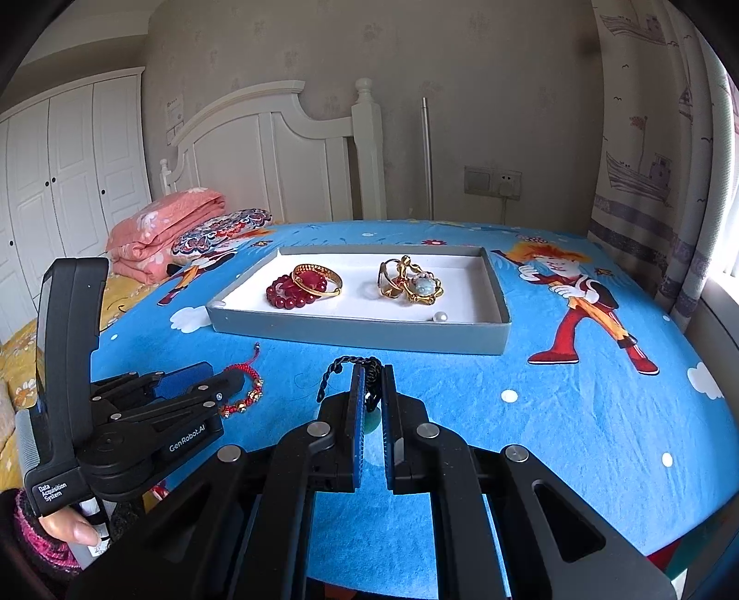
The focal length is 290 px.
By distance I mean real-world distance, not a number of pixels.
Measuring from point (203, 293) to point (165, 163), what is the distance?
5.792 feet

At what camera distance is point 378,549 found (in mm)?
104

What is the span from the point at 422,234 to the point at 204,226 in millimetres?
791

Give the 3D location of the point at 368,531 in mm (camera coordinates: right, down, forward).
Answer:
(-2, 117, 113)

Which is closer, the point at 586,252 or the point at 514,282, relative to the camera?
the point at 514,282

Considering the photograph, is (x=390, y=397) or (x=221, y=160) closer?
(x=390, y=397)

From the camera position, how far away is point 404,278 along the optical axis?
28.6 cm

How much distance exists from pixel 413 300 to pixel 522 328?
0.113 metres

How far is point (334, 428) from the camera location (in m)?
0.079

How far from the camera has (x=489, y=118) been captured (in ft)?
2.152

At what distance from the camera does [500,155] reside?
2.302 ft

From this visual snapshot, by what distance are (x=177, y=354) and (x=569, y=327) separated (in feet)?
1.342

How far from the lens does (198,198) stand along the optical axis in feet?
3.508

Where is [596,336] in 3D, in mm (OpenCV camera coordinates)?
(226, 32, 219)

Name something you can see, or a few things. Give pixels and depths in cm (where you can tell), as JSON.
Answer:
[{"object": "tray", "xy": [359, 331], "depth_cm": 23.2}, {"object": "curtain", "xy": [655, 162]}, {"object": "loose pearl", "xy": [438, 316]}, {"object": "bracelet", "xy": [253, 395]}]

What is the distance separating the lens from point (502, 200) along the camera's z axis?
2.513 feet

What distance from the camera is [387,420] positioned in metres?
0.082

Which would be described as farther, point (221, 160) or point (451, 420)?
point (221, 160)
